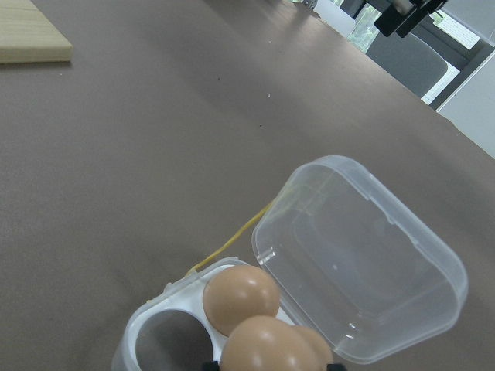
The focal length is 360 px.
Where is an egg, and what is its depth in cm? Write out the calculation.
Location: (241, 293)
Opposite edges: (205, 311), (275, 282)
Apparent size = √((275 − 205)² + (311 − 282)²) = 76 px
Physical size ≈ 4.2 cm
Distance from the camera = focal length × physical size / apparent size = 360 × 4.2 / 76 = 19.9 cm
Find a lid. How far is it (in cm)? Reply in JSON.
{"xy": [365, 274], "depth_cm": 21.5}
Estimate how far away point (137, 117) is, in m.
0.349
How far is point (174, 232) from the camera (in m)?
0.275
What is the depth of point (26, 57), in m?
0.322
